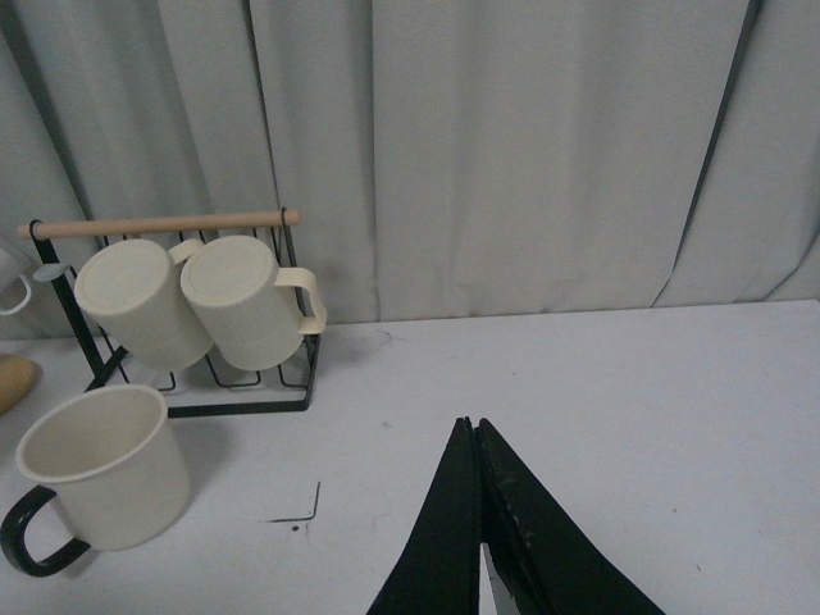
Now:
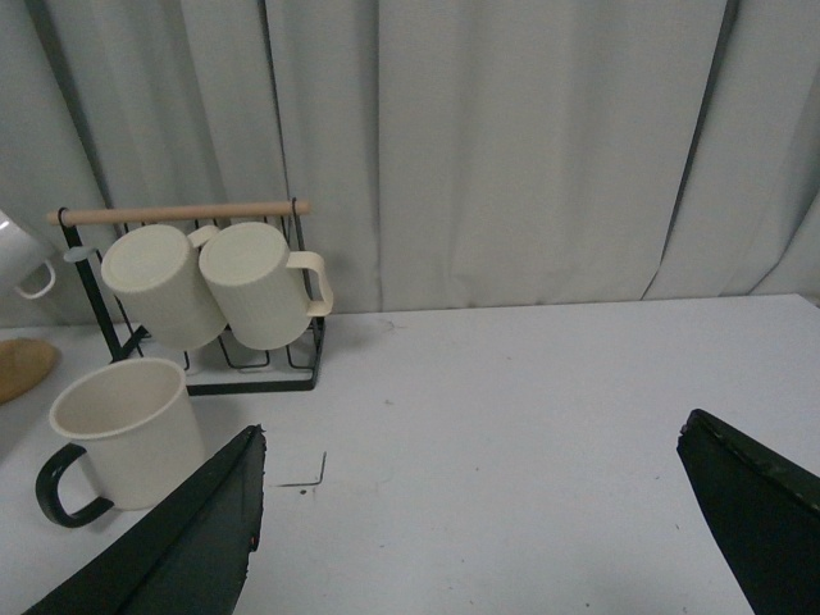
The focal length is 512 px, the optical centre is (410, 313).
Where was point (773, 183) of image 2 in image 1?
[795, 186]
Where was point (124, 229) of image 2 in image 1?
[104, 242]
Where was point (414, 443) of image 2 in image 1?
[414, 471]
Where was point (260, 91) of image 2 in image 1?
[245, 93]
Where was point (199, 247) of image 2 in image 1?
[181, 264]
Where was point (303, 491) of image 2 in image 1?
[295, 527]
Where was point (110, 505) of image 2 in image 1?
[86, 547]
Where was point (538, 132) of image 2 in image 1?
[545, 134]
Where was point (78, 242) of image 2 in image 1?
[53, 257]
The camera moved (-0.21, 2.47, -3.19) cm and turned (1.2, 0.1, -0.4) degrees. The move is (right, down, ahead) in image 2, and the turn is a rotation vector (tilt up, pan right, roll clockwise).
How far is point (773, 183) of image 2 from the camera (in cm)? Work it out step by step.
Match in image 1: (795, 186)
Lens distortion: small
With the camera's turn undone = (795, 186) rotated by (-1.2, -0.1, 0.4) degrees = (793, 200)
Shift in x = 793 - 773 = 20 px
Pixels from centre = 793 - 410 = 383 px
Depth = (focal length * move right - pixels from centre * move ahead) / shift = (512 * (-0.21) - 383 * (-3.19)) / 20 = (-107.52 - (-1221.77)) / 20 = 1114.25 / 20 = 55.7 cm
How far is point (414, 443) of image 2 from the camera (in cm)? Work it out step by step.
Match in image 1: (414, 471)
Lens distortion: small
With the camera's turn undone = (414, 471) rotated by (-1.2, -0.1, 0.4) degrees = (412, 483)
Shift in y = 483 - 443 = 40 px
Pixels from centre = 483 - 313 = 170 px
Depth = (focal length * move down - pixels from centre * move ahead) / shift = (512 * 2.47 - 170 * (-3.19)) / 40 = (1264.64 - (-542.3)) / 40 = 1806.94 / 40 = 45.2 cm
